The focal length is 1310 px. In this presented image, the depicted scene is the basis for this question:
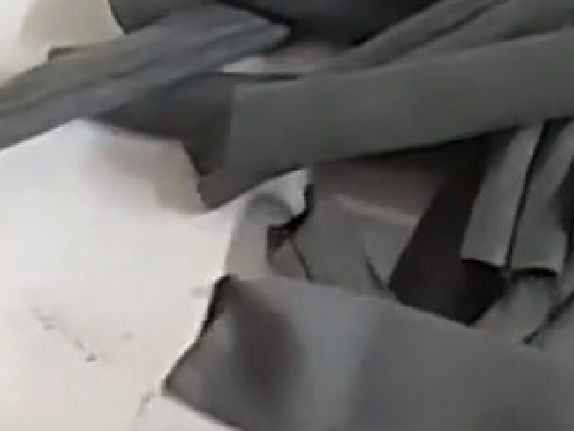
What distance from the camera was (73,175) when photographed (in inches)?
21.51

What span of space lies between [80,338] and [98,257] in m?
0.039

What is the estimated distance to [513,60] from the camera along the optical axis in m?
0.485

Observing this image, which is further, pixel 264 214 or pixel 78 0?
pixel 78 0

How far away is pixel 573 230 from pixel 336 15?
0.559 ft

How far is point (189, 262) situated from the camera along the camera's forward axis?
1.704ft

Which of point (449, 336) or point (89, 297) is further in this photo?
point (89, 297)

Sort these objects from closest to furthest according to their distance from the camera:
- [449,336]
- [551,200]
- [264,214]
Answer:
[449,336] → [551,200] → [264,214]

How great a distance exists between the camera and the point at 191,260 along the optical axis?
52.0 centimetres

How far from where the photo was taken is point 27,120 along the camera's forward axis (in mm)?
515

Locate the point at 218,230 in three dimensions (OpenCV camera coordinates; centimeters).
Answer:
(-2.8, 0.6, 53.0)

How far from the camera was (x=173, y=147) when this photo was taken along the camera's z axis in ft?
1.819

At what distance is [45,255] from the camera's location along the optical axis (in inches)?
20.64

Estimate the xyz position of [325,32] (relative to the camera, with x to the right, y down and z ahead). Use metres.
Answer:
(0.017, -0.081, 0.587)

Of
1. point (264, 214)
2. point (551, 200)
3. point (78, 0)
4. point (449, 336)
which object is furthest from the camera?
point (78, 0)

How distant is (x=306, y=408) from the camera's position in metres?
0.299

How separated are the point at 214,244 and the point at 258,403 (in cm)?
22.6

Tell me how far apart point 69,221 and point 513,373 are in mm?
276

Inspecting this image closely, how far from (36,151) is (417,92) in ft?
0.536

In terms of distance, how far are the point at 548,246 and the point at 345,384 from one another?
0.590 ft

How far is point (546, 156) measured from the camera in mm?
475

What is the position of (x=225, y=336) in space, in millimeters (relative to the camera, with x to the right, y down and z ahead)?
(-14, 28, 305)

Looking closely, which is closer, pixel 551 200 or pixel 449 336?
pixel 449 336
